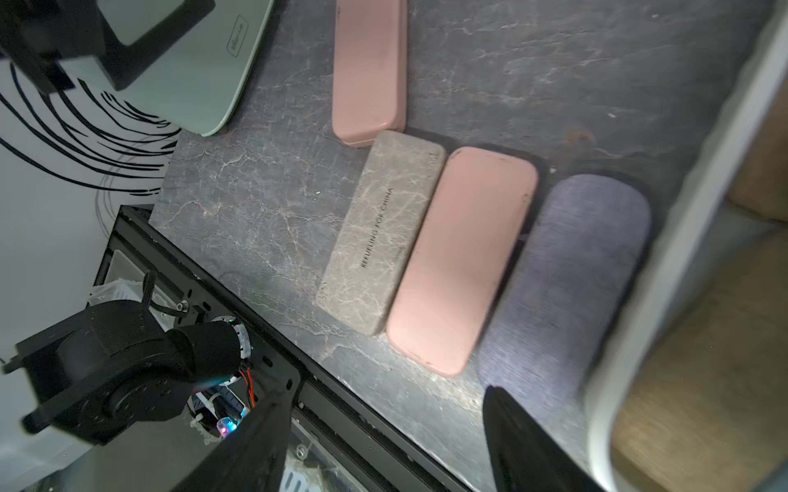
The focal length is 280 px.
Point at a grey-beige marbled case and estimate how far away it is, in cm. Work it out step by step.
Location: (383, 229)
Edge pixels: (345, 325), (414, 137)
Span in pixels = sqrt((414 - 345)**2 + (325 - 137)**2) = 200 px
True span ~ 15.8 cm
Depth = focal length * true span / span in pixels = 280 * 15.8 / 200 = 22.1 cm
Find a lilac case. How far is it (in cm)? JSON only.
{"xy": [562, 276], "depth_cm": 17.4}
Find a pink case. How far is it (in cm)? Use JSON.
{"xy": [462, 259], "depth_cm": 20.8}
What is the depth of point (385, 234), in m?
0.229
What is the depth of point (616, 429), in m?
0.161
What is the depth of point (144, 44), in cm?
15.8
